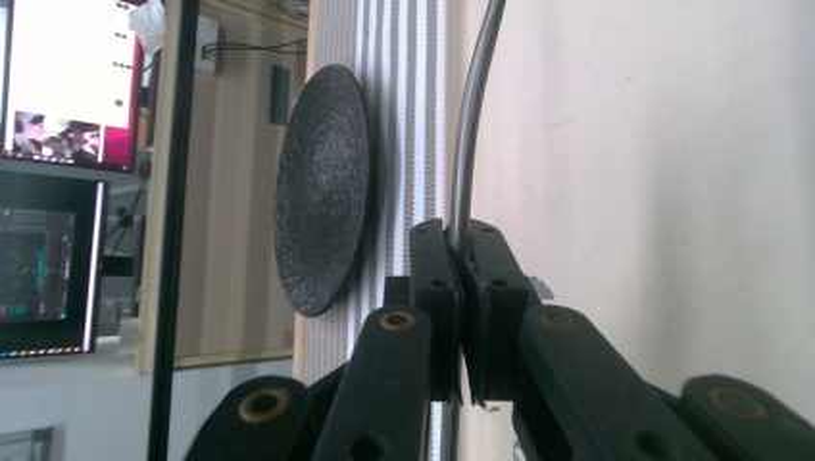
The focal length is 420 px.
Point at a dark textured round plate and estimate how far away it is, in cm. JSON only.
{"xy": [323, 171], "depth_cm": 36.8}
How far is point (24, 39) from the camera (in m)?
1.311
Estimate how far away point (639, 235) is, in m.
0.141
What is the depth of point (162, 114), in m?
1.154
